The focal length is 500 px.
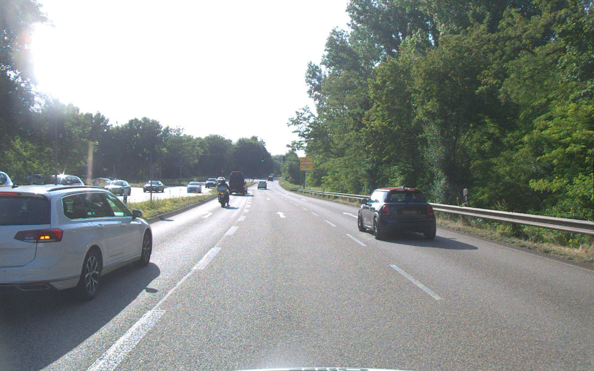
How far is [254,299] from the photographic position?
22.1 feet

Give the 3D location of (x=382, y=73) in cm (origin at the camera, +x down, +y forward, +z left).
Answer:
(-714, 3420, -553)

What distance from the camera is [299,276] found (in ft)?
27.3

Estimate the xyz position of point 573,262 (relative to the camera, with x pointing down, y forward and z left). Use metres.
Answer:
(1.55, 10.14, -5.51)

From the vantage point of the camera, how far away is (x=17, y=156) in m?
45.4

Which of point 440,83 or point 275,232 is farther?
point 440,83

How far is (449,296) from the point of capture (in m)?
7.02

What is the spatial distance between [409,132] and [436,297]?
89.1 ft

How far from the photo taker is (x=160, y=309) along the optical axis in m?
6.07

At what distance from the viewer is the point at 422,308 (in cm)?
626

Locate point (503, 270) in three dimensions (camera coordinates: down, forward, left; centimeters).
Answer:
(154, 913, -368)

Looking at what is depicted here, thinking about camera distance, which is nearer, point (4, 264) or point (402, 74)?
point (4, 264)

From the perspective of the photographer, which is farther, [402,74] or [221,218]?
[402,74]

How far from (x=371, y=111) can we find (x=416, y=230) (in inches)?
1013

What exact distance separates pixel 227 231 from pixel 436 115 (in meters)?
13.4

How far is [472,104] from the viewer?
898 inches

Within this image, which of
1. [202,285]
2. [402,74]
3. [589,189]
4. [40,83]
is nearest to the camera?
[202,285]

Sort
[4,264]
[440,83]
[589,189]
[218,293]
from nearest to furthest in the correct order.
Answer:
[4,264]
[218,293]
[589,189]
[440,83]

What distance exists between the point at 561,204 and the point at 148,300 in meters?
15.0

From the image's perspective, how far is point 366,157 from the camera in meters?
44.1

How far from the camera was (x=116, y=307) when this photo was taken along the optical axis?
6272mm

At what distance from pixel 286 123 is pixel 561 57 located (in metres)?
57.4

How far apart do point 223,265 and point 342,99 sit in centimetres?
5801
